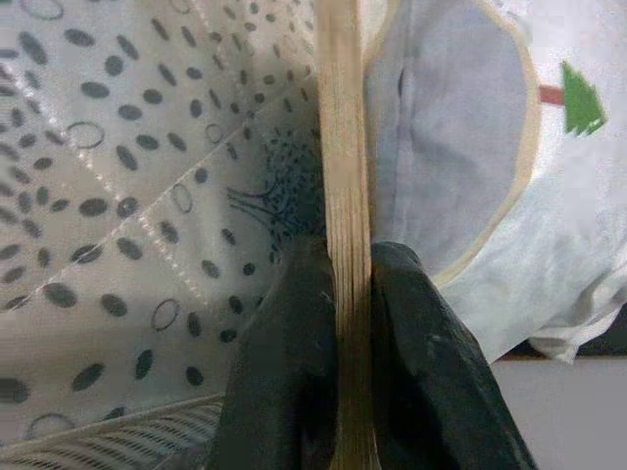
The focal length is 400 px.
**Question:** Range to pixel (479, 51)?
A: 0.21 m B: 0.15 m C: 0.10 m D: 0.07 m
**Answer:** A: 0.21 m

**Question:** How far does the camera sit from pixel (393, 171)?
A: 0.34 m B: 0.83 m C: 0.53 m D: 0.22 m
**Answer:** D: 0.22 m

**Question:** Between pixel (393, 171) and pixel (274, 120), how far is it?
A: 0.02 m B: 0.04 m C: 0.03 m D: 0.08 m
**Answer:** D: 0.08 m

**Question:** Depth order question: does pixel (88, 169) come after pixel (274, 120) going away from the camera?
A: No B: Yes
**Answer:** A: No

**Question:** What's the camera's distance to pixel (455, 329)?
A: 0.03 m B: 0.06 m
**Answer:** B: 0.06 m

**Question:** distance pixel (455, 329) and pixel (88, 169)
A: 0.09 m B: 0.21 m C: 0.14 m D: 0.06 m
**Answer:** A: 0.09 m

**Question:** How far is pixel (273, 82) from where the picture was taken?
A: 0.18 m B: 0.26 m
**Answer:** A: 0.18 m

